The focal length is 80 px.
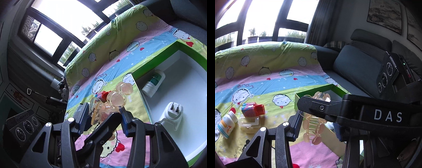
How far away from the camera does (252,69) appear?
38.7 cm

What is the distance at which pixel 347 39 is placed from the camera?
1.024m

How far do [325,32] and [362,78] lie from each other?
0.984 m

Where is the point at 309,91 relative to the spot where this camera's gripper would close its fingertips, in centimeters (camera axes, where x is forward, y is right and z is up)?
(16.5, -2.8, 2.2)

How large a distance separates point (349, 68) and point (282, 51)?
1.993ft

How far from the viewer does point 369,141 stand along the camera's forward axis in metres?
0.050

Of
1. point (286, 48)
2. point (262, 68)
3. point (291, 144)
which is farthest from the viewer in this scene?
point (286, 48)

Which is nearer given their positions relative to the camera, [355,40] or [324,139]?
[324,139]

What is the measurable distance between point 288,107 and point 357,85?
0.627 meters

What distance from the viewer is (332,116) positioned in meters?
0.064

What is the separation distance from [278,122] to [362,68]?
0.753 m

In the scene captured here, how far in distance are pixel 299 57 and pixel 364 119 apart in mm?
635

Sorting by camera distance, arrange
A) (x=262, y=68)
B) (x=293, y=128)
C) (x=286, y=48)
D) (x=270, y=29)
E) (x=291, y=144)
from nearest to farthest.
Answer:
(x=293, y=128), (x=291, y=144), (x=262, y=68), (x=286, y=48), (x=270, y=29)

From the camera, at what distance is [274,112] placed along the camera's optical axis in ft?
0.810

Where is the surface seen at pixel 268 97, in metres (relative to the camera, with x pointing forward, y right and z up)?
(0.294, -0.208, -0.040)

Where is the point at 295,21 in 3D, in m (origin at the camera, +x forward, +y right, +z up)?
(0.897, -0.350, 1.053)

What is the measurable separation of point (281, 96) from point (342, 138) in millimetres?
316

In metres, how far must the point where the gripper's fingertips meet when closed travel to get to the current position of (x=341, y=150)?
0.133

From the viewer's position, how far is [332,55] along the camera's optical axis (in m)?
0.827

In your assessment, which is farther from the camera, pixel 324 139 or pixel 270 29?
pixel 270 29

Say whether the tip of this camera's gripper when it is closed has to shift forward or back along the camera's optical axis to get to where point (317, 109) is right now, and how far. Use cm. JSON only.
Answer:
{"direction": "back", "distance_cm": 5.6}

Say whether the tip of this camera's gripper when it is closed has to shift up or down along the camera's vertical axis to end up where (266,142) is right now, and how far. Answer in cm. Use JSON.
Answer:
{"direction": "down", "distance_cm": 1.8}

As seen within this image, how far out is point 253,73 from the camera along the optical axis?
39.1 centimetres

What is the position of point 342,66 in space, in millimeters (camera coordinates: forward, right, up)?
(756, 245, 217)

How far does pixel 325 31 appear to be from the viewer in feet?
3.516

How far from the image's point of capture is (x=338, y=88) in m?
0.361

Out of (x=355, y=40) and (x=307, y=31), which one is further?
(x=307, y=31)
